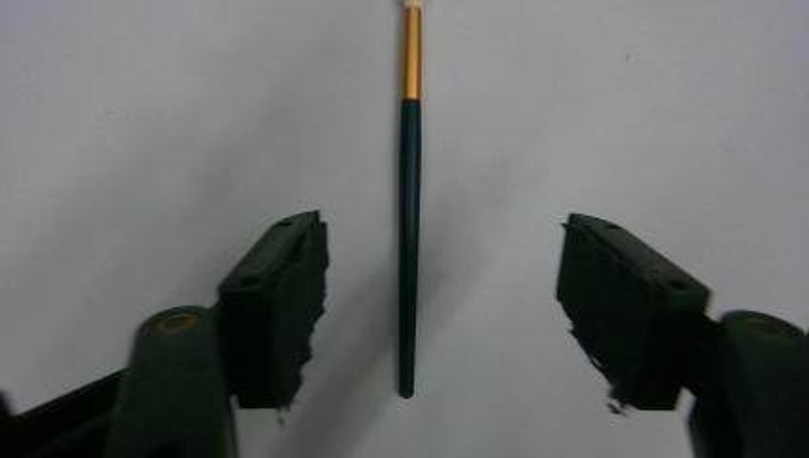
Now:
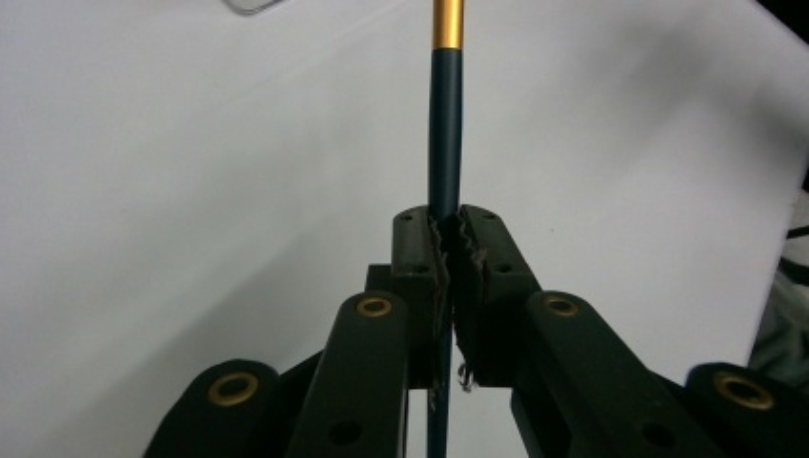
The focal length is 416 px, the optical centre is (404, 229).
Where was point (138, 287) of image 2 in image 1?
[145, 198]
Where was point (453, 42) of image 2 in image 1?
moved
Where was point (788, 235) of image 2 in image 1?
out of view
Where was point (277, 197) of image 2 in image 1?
[270, 68]
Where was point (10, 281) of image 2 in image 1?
[22, 209]
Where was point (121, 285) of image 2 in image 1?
[128, 198]
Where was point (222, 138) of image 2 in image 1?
[187, 0]
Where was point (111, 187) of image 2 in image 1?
[83, 89]
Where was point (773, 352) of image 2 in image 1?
out of view
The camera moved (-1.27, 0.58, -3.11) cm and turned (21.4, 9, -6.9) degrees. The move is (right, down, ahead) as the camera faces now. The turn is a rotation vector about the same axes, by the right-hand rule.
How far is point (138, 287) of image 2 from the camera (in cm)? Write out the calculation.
Same point in image 1: (145, 198)
Lens distortion: small
Without the rotation = (145, 198) rotated by (-21.4, -9, 6.9) degrees = (30, 322)
Parallax in x = 30 - 138 = -108 px
Pixels from centre = 30 - 404 = -374 px
Depth = (focal length * move right - pixels from centre * move ahead) / parallax = (416 * (-1.27) - (-374) * (-3.11)) / (-108) = (-528.32 - 1163.14) / (-108) = -1691.46 / (-108) = 15.7 cm
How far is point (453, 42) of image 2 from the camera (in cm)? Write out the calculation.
Same point in image 1: it moved, so can't triangulate
Depth by eye ≈ 8.3 cm
